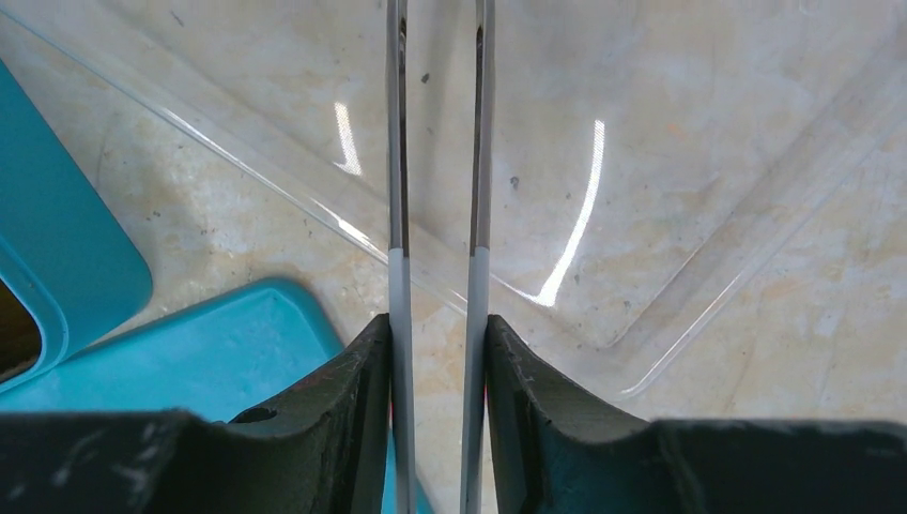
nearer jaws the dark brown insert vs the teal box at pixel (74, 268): teal box
